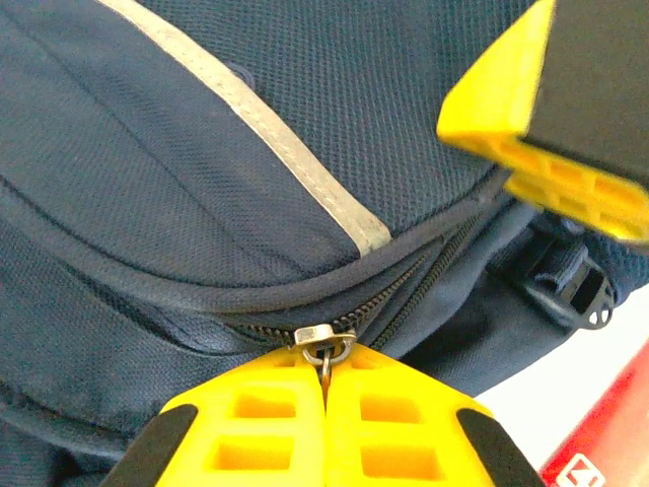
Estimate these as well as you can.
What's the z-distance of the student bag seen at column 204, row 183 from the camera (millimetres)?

84 mm

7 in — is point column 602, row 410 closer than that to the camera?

no

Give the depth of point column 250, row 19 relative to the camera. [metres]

0.094 m

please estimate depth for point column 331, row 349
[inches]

3.3 in

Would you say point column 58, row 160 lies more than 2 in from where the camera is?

yes

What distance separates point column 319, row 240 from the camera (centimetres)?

8.0 cm

